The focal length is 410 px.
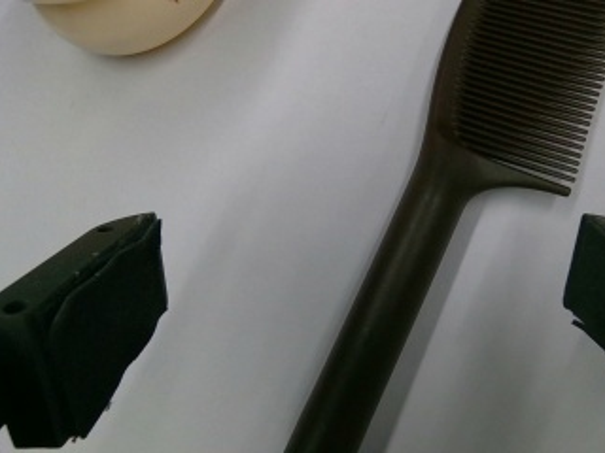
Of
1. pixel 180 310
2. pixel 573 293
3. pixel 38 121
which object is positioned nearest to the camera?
pixel 573 293

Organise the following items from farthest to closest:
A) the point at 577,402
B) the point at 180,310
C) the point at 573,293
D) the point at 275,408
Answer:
the point at 180,310 → the point at 275,408 → the point at 577,402 → the point at 573,293

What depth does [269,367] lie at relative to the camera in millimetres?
134

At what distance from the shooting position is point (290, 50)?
0.534 feet

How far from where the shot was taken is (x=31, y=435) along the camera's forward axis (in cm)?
6.4

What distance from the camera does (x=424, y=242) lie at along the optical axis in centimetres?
11.4

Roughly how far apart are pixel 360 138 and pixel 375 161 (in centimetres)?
1.1

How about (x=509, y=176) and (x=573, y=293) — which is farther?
(x=509, y=176)

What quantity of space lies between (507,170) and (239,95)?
105 mm

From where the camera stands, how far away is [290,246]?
0.466ft

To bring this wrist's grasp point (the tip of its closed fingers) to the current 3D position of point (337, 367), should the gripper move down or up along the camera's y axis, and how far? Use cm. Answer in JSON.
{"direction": "down", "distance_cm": 3.4}

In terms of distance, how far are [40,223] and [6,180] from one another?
3.5 cm

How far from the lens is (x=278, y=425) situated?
0.421 ft

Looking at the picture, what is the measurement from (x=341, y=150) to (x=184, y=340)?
0.285 feet

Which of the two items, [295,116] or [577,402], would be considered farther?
[295,116]

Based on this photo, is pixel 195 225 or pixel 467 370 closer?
pixel 467 370

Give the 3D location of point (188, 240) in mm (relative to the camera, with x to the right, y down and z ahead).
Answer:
(-42, 5, 157)

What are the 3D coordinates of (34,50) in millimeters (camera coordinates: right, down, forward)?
(-136, -91, 219)

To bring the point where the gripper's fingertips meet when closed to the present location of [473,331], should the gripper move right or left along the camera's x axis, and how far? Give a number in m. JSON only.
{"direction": "right", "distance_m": 0.030}

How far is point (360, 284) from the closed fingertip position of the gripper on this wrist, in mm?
23

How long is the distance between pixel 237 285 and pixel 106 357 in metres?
0.072

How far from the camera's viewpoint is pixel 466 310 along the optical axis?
11.7 centimetres

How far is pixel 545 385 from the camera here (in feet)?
0.347

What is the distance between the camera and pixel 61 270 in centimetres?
7.1

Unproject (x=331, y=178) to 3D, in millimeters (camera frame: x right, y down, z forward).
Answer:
(11, -17, 143)

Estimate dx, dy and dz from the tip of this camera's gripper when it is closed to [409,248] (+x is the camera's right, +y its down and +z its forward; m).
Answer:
(0.011, 0.000, 0.004)
